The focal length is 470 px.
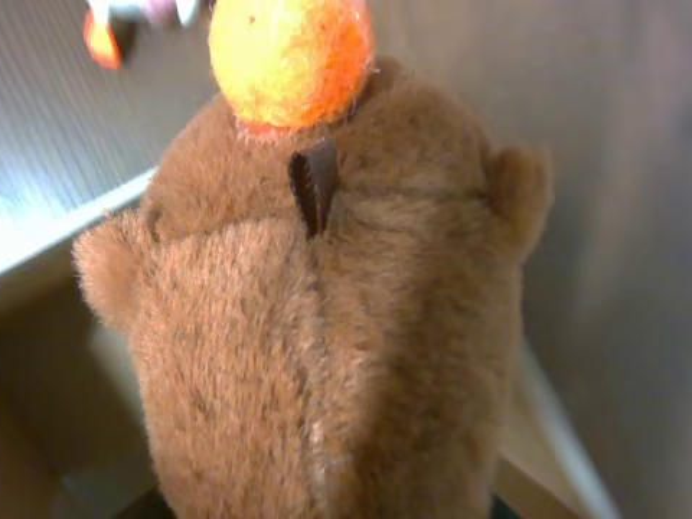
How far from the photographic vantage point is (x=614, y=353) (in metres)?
0.286

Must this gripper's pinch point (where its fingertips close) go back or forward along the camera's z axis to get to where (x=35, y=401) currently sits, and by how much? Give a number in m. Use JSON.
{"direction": "forward", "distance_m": 0.111}

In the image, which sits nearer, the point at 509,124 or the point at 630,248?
the point at 509,124

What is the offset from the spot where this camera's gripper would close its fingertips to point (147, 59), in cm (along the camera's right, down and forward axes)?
(-9.1, -13.1, 12.6)

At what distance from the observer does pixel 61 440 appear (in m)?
0.209

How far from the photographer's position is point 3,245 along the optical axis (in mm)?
206

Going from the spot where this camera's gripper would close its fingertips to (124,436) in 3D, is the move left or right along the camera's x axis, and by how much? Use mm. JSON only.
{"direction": "left", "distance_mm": 100}

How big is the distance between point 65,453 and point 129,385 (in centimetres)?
4.1

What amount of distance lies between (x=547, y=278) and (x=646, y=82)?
13.5cm

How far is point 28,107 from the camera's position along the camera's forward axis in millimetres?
208

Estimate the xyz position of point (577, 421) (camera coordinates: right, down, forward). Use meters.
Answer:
(0.135, 0.095, 0.281)

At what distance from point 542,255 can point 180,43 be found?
0.225m

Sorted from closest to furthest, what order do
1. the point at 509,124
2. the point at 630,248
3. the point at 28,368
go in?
the point at 28,368 < the point at 509,124 < the point at 630,248

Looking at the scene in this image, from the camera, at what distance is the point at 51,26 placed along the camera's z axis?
8.27 inches

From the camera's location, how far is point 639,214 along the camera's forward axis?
288 millimetres

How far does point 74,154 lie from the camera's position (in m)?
0.213

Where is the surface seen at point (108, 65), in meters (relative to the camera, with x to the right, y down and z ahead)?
(-0.114, -0.093, 0.216)

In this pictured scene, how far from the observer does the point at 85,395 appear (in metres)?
0.212

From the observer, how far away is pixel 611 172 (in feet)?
0.929

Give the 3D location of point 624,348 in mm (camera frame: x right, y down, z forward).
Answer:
(167, 53, 288)

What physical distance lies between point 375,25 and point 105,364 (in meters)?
0.219

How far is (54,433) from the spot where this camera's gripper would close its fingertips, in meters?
0.178

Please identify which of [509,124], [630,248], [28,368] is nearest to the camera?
[28,368]

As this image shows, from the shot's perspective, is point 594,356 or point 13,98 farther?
point 594,356

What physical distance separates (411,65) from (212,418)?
0.764ft

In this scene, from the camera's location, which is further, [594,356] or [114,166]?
[594,356]

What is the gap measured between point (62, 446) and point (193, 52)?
19.8 centimetres
